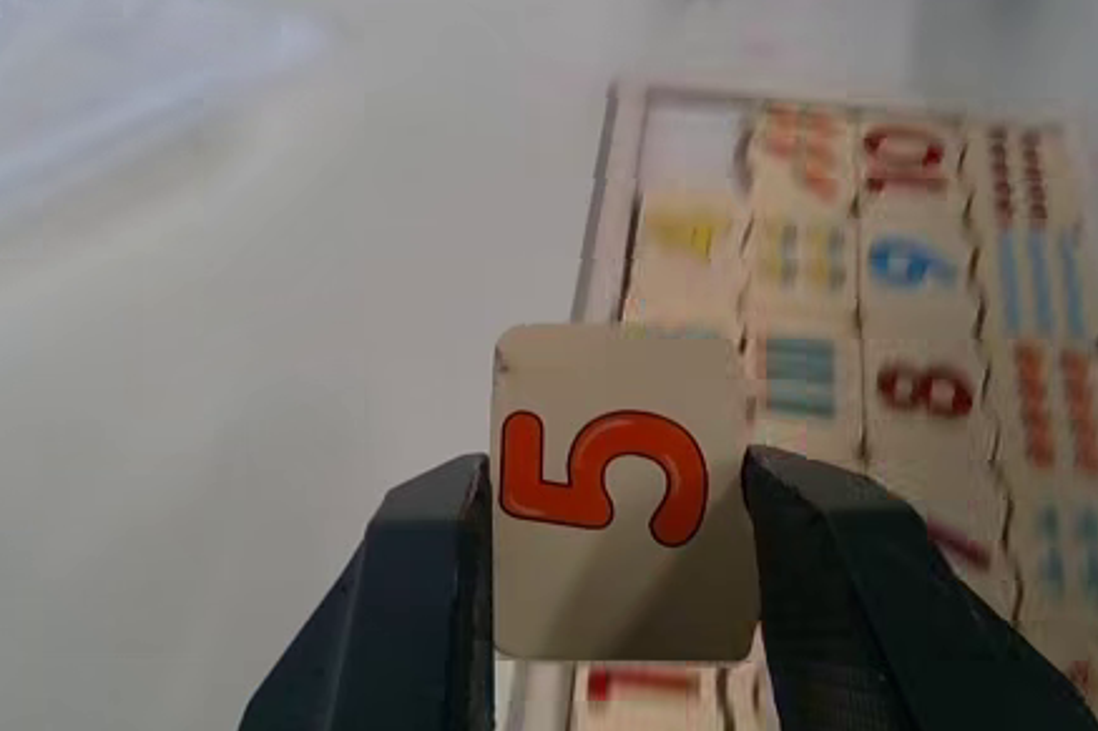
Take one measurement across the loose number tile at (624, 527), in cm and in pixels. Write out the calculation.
True size ≈ 3.4 cm
Endpoints: (624, 325), (624, 661)
Size in pixels = 661 − 325 = 336 px
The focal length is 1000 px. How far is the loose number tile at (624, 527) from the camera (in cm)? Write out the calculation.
Depth = focal length × true size ÷ size in pixels = 1000 × 3.4 ÷ 336 = 10.1 cm
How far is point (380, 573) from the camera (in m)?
0.076
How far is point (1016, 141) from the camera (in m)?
0.267
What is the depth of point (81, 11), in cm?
29.9
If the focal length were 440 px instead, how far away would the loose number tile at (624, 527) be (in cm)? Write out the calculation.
Depth = focal length × true size ÷ size in pixels = 440 × 3.4 ÷ 336 = 4.5 cm
